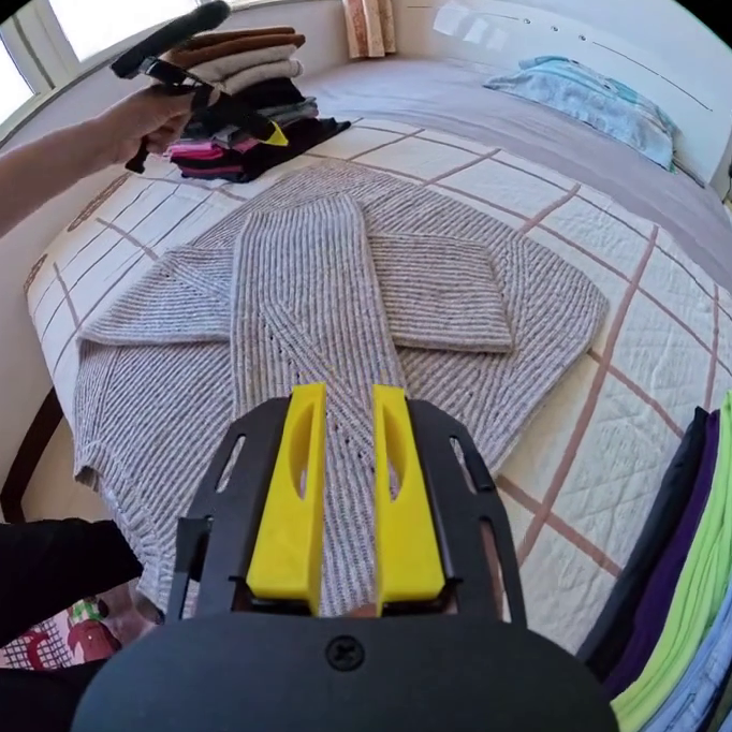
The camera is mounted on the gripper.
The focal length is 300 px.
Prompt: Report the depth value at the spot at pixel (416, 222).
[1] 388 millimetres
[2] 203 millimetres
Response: [1]

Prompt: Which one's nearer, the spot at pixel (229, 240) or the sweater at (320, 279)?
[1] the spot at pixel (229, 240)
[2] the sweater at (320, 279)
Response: [2]

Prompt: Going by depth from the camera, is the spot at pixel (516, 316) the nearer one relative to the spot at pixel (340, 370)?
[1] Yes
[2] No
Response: [2]

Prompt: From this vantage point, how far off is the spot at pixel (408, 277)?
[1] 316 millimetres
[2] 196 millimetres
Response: [1]

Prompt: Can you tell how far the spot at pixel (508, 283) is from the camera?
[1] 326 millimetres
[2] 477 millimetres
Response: [1]

